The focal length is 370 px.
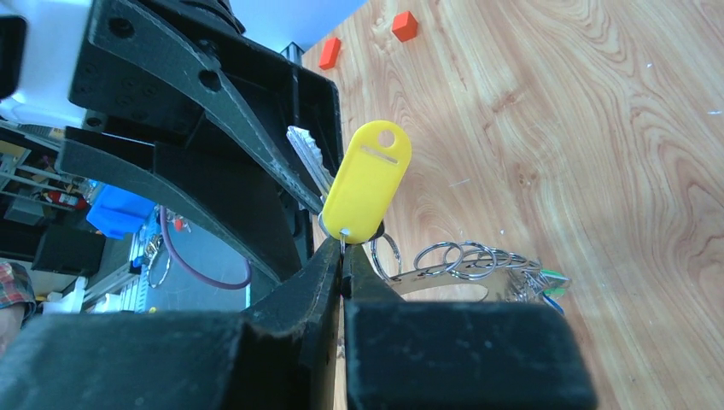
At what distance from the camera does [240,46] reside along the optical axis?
152mm

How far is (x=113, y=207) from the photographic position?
820 mm

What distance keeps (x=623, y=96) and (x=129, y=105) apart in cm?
36.4

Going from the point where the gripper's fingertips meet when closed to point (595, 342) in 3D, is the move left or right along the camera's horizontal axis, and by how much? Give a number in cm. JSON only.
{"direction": "right", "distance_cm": 18.2}

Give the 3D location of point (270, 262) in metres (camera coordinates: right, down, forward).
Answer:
(-0.041, 0.028, 0.173)

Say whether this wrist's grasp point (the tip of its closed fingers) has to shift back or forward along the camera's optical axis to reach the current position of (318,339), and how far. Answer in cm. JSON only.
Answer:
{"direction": "back", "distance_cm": 8.1}

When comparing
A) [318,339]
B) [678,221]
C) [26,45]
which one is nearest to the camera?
[318,339]

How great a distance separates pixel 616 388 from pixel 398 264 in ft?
0.683

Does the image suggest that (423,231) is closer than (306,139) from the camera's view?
No

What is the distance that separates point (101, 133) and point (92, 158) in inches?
0.45

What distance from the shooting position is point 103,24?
0.124 meters

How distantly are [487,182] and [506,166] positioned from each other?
0.023 meters

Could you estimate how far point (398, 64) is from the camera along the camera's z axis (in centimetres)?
50.4

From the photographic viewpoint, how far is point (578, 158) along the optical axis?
1.041 ft

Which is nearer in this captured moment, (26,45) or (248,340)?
(248,340)

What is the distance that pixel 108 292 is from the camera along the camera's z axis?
2.805 ft

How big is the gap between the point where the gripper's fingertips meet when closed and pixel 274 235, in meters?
0.052

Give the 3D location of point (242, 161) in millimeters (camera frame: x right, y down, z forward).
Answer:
(-65, -23, 207)

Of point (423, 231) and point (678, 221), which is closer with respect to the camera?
point (678, 221)

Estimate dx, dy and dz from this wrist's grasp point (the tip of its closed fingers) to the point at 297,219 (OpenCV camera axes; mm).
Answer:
(-81, 6, 375)

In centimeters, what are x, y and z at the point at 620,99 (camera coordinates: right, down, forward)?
(22.5, -8.9, 31.1)

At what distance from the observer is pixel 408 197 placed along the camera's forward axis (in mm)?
418

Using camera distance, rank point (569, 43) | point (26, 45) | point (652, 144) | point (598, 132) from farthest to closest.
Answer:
1. point (569, 43)
2. point (598, 132)
3. point (652, 144)
4. point (26, 45)

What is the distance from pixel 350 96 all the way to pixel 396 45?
0.097 metres

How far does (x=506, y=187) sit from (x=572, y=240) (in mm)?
76

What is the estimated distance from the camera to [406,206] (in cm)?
41.7

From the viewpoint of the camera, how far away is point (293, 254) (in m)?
0.185
